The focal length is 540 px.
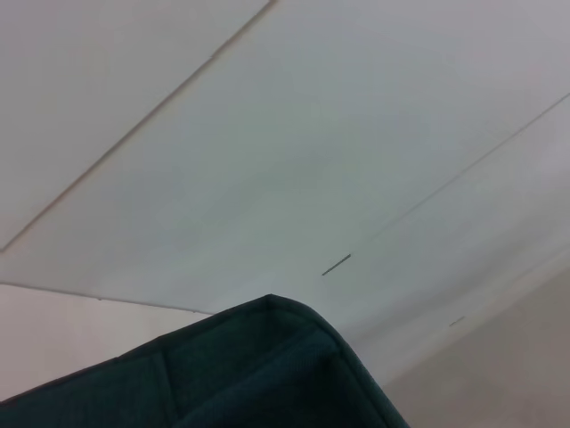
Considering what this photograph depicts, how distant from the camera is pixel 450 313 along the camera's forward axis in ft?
3.738

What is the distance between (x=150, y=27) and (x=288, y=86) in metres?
0.103

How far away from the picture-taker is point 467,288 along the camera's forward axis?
40.20 inches

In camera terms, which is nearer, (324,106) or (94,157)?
(94,157)

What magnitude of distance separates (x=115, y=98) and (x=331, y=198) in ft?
0.806

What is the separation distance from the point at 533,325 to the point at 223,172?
1305 mm

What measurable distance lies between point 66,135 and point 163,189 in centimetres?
8.7

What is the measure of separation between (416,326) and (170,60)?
0.921m

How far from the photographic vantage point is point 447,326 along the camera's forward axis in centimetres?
124.7

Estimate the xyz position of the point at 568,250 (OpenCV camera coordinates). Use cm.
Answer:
(62.1, 7.2, 117.7)

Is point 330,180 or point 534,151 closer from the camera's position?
point 330,180

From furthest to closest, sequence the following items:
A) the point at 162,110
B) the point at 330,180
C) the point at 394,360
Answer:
the point at 394,360, the point at 330,180, the point at 162,110

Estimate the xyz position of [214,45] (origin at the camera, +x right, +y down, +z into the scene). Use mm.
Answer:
(-35, -91, 290)

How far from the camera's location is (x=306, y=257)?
0.574 meters

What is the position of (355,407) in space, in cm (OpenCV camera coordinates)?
(3.6, 8.9, 25.5)

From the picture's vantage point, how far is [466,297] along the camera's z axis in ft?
3.560

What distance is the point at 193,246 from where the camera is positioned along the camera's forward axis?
0.454 meters

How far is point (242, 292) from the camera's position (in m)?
0.576

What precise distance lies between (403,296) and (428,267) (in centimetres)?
8.7

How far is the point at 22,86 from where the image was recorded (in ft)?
0.859

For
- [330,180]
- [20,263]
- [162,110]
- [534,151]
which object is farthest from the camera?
[534,151]

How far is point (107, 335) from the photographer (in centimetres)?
43.9
